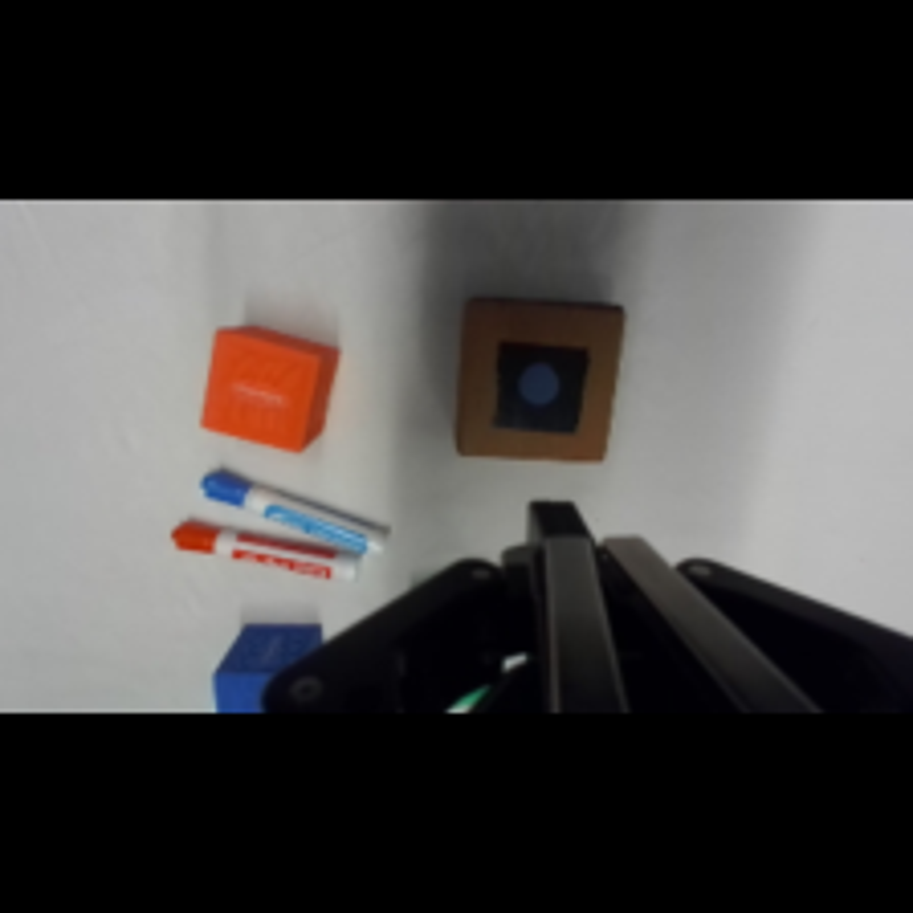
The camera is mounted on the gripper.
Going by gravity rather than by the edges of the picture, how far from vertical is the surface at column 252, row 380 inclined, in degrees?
89
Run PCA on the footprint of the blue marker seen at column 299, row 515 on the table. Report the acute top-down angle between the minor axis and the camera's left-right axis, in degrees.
63
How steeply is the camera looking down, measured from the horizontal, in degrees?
76
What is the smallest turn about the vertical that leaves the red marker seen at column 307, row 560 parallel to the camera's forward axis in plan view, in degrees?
73
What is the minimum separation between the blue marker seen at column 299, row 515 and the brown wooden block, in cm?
8.1
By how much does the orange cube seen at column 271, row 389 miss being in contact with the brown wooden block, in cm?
6.9
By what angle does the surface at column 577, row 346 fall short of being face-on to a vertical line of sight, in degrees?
1
